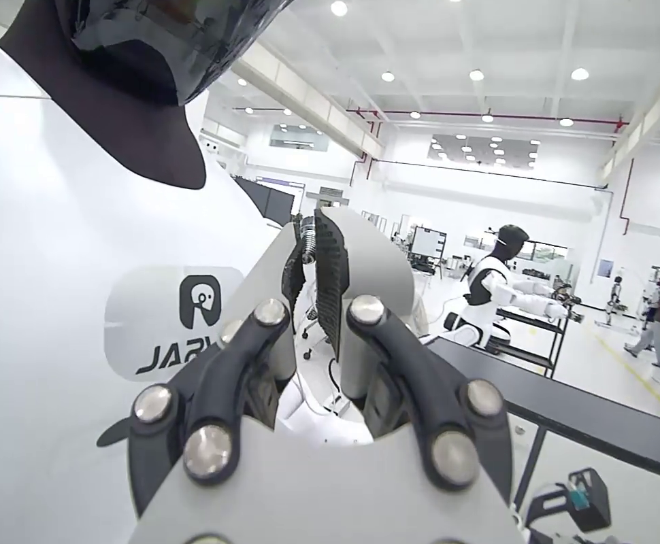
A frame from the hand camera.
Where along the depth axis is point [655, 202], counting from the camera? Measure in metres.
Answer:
Estimated at 5.535 m.
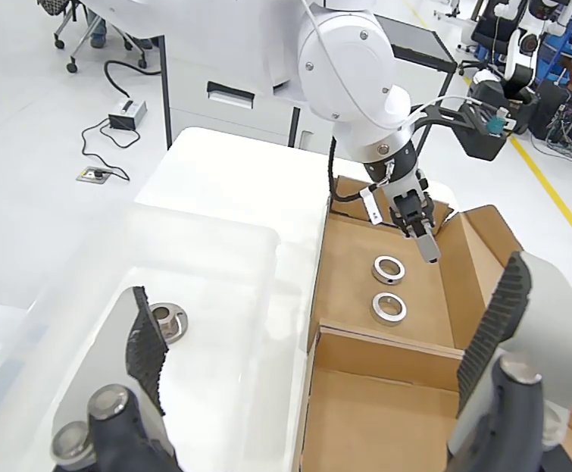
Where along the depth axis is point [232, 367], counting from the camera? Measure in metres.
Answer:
Estimated at 0.408 m.
